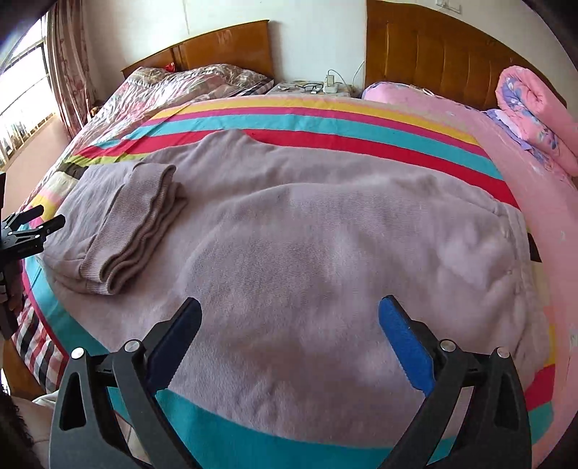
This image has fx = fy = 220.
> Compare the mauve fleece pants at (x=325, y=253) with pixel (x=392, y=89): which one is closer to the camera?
mauve fleece pants at (x=325, y=253)
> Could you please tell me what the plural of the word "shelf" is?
The plural of "shelf" is "shelves".
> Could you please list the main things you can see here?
I can see a mauve-grey piece of fabric, a striped bed cover, two brown headboards, pink patterned bedding, a curtain, a window, some plugs with cables, and black gripper parts with blue pads.
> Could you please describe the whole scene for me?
A large piece of soft mauve-grey fabric is spread over a bed with a brightly striped cover, with part of it folded over on the left. Two brown headboards stand against a pale wall behind it, and a curtain hangs by a window on the left. Black gripper parts with blue pads reach in from the bottom edge.
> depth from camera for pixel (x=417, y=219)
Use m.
0.154
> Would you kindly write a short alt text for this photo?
Black gripper fingers in front of soft fabric laid out on a striped bed in a bedroom.
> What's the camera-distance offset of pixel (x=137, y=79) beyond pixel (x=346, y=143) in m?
0.806
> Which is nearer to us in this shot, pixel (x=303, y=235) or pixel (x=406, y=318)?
pixel (x=406, y=318)
